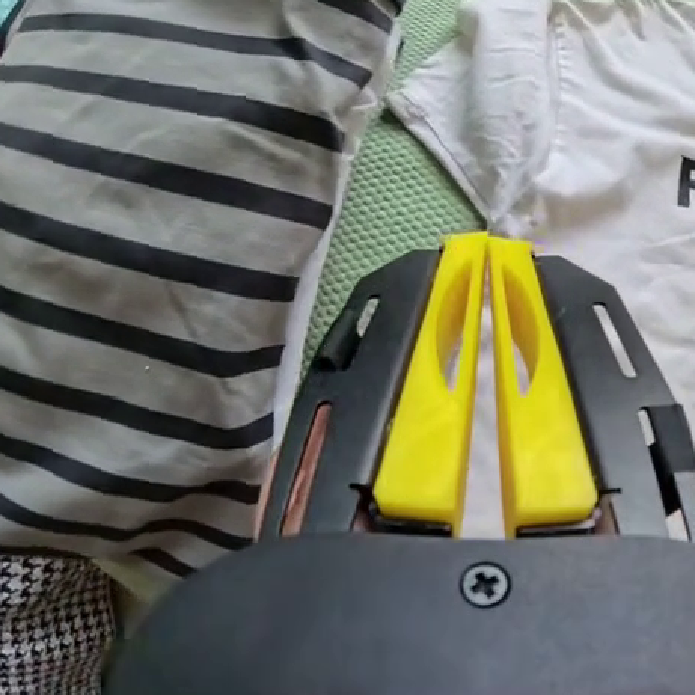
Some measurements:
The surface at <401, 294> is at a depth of 9.9 cm.
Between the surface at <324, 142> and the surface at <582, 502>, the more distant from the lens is the surface at <324, 142>.
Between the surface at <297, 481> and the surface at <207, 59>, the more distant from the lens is the surface at <207, 59>.
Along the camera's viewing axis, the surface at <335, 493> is 7.3 cm out.
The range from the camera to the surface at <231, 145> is 16.6 cm.
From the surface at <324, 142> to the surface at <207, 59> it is 7.1 cm.
